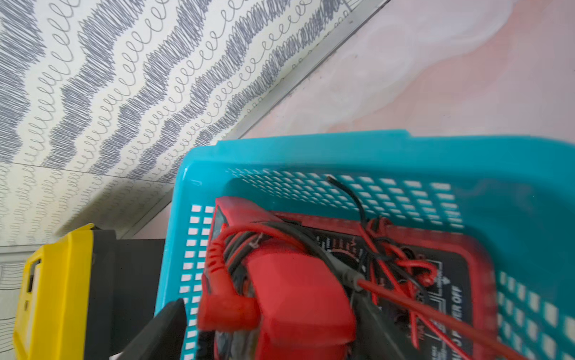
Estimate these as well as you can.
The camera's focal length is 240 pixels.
Q1. How far away does the surface at (407, 43) sit from the point where this was shot?
A1. 8.3in

Q2. What distance separates the surface at (84, 4) from the surface at (540, 201)?
A2. 11.8in

Q3. quick q: the surface at (540, 201) under 1.5in from the cam? (Y/N)
A3. N

Q4. Tell me if the surface at (84, 4) is farther away than the surface at (187, 328). (Y/N)
A4. N

Q5. I want to know how far the surface at (528, 319) is from the camera.
A5. 4.4in

Q6. Where along the depth axis is the surface at (530, 121), counting from the camera?
A6. 6.4in

Q7. Check whether the distance from the camera to the surface at (507, 334) exceeds 4in. (Y/N)
A7. Y

